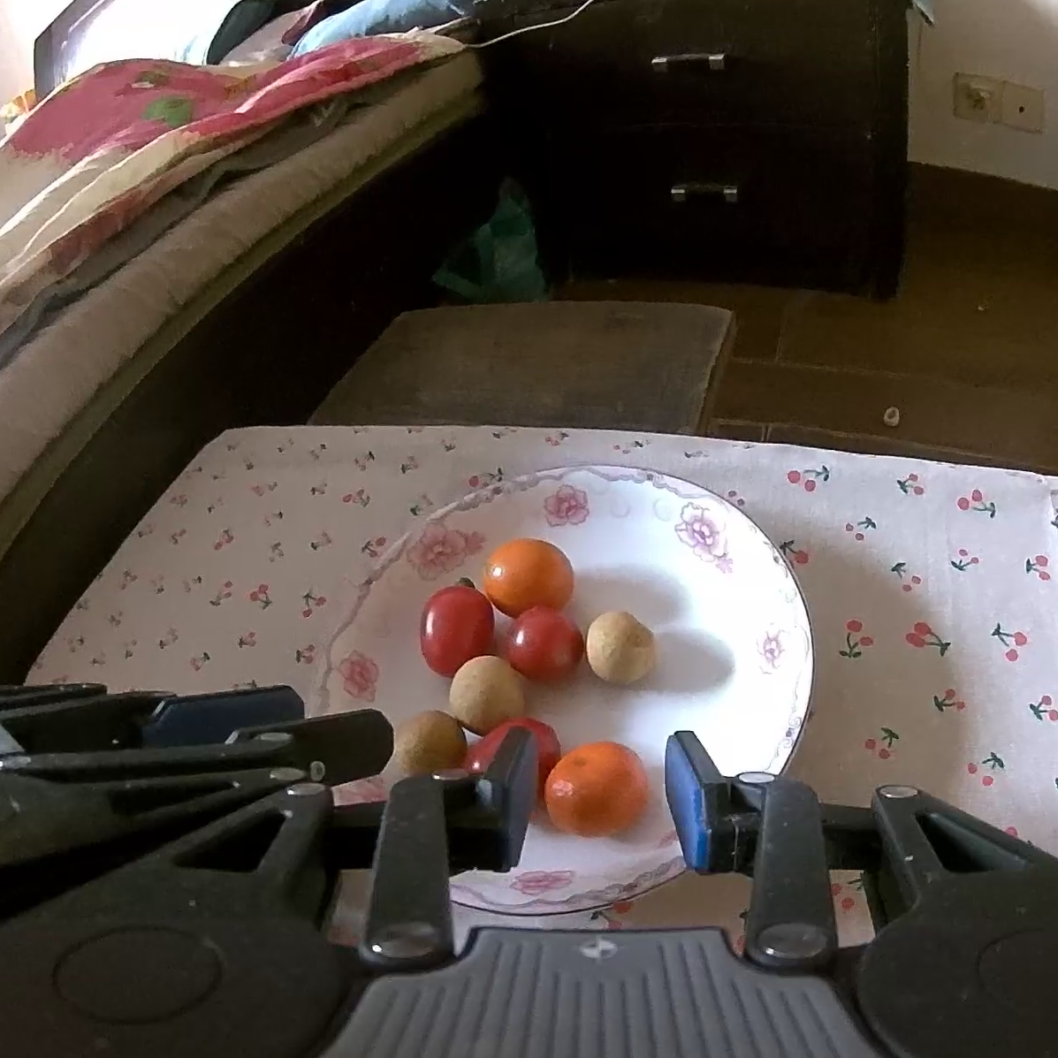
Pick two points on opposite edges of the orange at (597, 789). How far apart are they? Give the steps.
Actual span ≈ 3.1 cm
Edge pixels: (597, 742), (597, 837)
Apparent span = 837 - 742 = 95 px
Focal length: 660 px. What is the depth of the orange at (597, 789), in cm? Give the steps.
Depth = focal length * actual span / apparent span = 660 * 3.1 / 95 = 21.5 cm
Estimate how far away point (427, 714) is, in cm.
22.9
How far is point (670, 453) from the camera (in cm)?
31.8
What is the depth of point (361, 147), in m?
0.55
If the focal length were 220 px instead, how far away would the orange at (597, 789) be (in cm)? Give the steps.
Depth = focal length * actual span / apparent span = 220 * 3.1 / 95 = 7.2 cm
